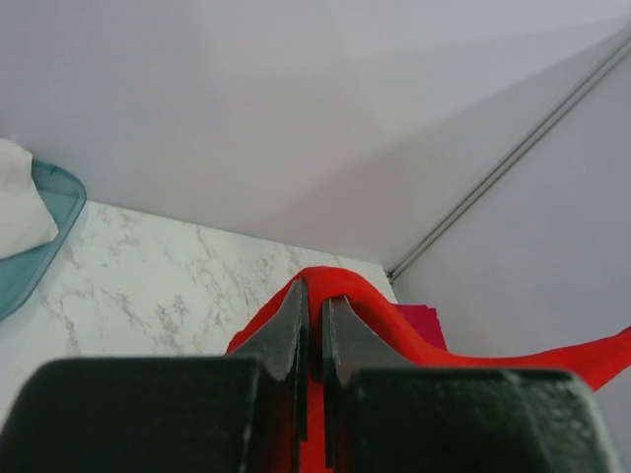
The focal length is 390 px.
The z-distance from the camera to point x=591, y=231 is 85 centimetres.
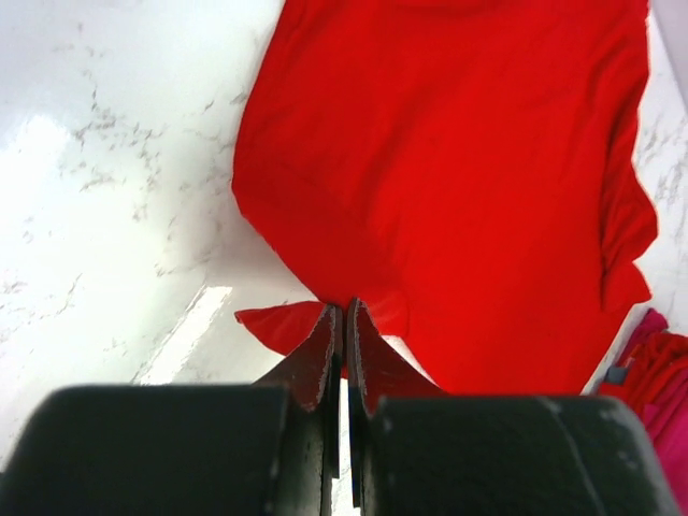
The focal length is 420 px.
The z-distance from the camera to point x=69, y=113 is 24 centimetres.
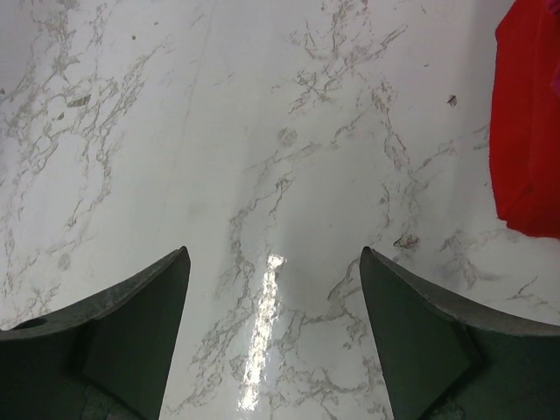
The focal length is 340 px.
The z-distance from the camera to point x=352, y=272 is 19 centimetres.
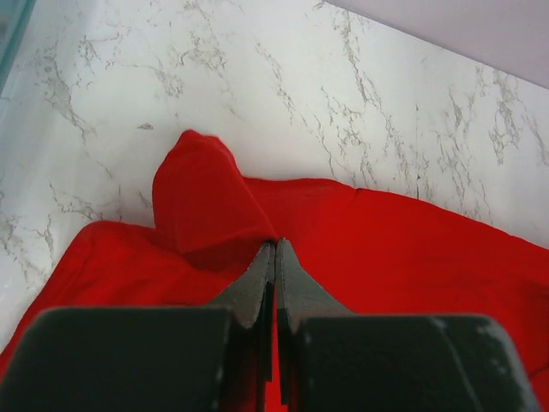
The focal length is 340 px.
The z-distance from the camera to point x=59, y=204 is 24 centimetres.
